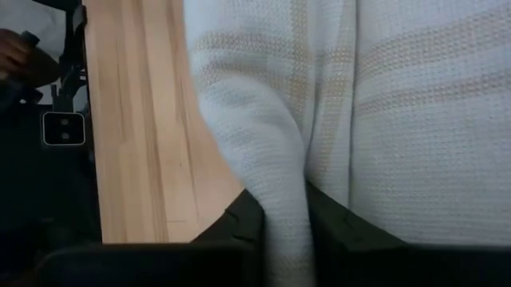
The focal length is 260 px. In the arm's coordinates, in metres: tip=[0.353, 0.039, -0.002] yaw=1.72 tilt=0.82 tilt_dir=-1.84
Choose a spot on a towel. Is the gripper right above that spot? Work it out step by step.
Towel: at (281, 159)
Going straight down, the gripper lands at: (293, 185)
Offset right in the image ≈ 0.013 m (measured in the arm's xy plane; from this camera angle, the point appears left of the landing spot)
Offset up in the image ≈ 0.014 m
Image right, in the arm's axes = (cos(yaw), sin(yaw)) = (cos(1.72), sin(1.72)) = (-0.149, 0.989)
Image up, in the arm's axes = (-sin(yaw), cos(yaw)) = (-0.989, -0.149)
Move = offset right × image right + offset up × image up = 0.013 × (-0.149, 0.989) + 0.014 × (-0.989, -0.149) = (-0.016, 0.011) m
Goal = tip + move = (0.353, 0.039) + (-0.016, 0.011) = (0.337, 0.050) m
Distance to move = √((-0.016)² + 0.011²) = 0.019 m
Lined up (within 0.02 m)? 0.019 < 0.02, so yes
